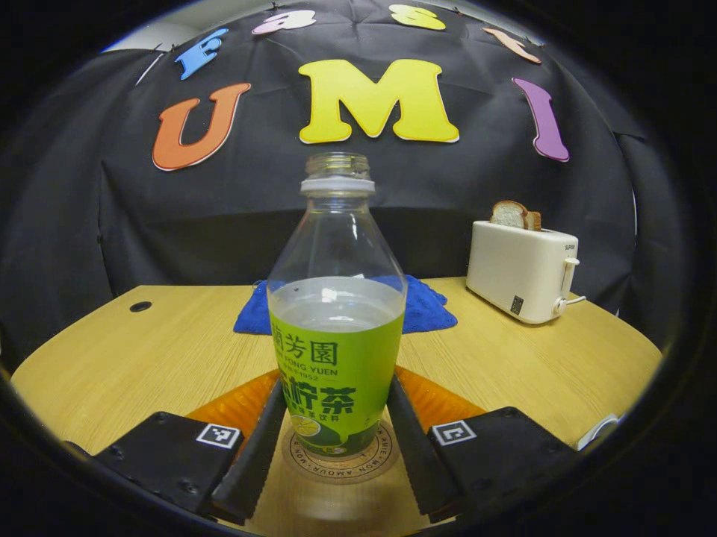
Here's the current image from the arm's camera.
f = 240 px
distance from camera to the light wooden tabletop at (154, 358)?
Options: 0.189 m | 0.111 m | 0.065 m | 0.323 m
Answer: 0.189 m
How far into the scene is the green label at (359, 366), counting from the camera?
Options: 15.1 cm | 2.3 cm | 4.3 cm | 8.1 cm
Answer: 8.1 cm
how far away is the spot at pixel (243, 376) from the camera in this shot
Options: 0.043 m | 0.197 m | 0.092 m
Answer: 0.197 m
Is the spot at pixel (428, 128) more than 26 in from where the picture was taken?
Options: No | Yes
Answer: No
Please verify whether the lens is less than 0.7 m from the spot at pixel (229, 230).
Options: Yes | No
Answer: Yes
